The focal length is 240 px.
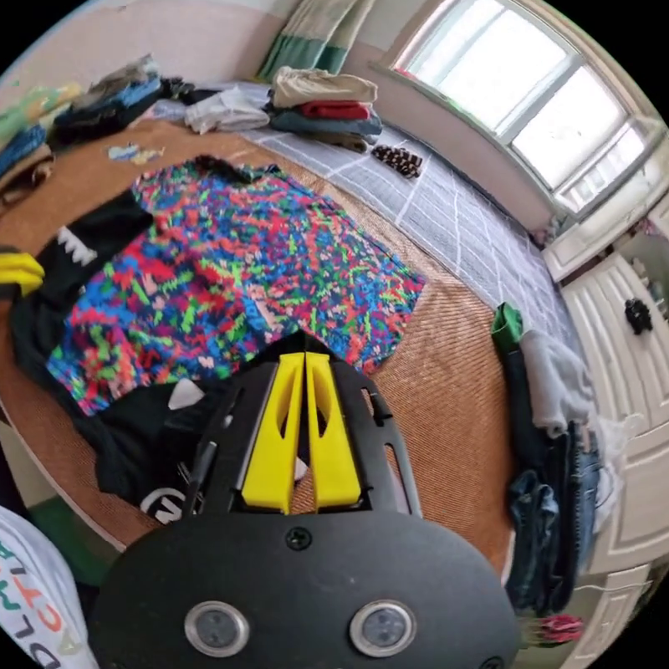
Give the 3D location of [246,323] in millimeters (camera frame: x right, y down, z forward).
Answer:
(-117, -17, 301)

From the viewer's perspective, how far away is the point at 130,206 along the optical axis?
272 mm

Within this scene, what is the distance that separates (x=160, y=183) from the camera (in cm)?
35.3

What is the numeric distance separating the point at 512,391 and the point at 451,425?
25.7cm

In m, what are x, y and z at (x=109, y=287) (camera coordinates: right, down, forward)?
(-0.306, -0.076, 0.231)

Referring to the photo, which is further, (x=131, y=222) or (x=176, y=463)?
(x=131, y=222)

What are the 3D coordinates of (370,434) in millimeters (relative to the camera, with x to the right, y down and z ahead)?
(13, 34, 76)

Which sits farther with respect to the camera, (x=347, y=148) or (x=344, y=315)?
(x=347, y=148)

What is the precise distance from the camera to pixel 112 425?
0.167 meters

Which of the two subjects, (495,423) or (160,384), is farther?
(495,423)

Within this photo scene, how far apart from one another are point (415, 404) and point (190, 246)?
0.449 metres

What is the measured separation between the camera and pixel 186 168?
397 millimetres

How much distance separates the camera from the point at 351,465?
0.214 feet

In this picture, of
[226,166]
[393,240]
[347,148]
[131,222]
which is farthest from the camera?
[347,148]

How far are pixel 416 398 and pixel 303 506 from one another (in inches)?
10.14

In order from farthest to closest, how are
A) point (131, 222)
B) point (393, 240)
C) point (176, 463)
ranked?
point (393, 240) > point (131, 222) > point (176, 463)

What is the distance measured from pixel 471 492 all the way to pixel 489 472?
76mm

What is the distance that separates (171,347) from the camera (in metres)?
0.243

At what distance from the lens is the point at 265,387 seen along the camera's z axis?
0.091 m

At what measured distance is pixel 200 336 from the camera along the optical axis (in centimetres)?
27.4

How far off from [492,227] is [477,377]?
4.464 ft

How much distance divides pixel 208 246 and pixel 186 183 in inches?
8.34

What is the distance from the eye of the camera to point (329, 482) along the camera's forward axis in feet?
0.196
